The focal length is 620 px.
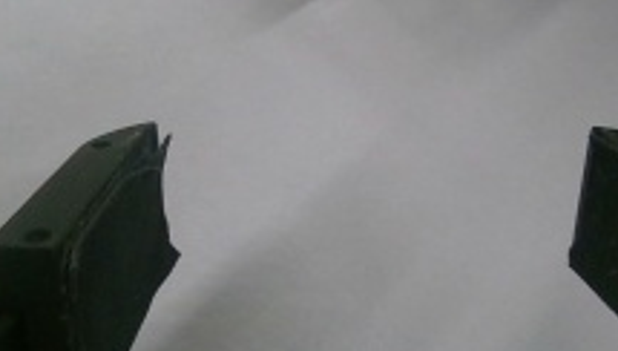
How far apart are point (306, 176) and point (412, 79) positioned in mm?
50

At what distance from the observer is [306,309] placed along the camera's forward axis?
0.136 metres

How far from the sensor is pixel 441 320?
142 millimetres

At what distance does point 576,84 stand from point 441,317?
0.098 meters

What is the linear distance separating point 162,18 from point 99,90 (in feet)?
0.100

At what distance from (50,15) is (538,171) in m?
0.139

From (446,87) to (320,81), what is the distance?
3.8 cm

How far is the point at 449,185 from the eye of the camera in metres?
0.163

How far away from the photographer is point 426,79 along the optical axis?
0.182 metres

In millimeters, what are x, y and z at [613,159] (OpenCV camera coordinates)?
(44, -2, 89)

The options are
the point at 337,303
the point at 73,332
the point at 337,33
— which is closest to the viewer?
the point at 73,332

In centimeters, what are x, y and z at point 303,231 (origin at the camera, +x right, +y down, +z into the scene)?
(-0.1, 1.3, 14.6)

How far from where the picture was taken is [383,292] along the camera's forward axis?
142 mm

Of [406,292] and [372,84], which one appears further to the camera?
[372,84]

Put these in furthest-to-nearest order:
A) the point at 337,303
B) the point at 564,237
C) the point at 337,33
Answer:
the point at 337,33, the point at 564,237, the point at 337,303

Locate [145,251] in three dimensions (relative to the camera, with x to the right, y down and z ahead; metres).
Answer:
(-0.024, 0.011, 0.092)

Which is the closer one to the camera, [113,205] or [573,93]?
[113,205]

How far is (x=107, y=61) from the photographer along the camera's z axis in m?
0.160

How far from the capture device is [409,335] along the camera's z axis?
0.138 metres

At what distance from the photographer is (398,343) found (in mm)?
136

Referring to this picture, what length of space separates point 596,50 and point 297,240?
131 mm

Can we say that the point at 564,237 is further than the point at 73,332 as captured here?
Yes

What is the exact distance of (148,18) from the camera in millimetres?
171
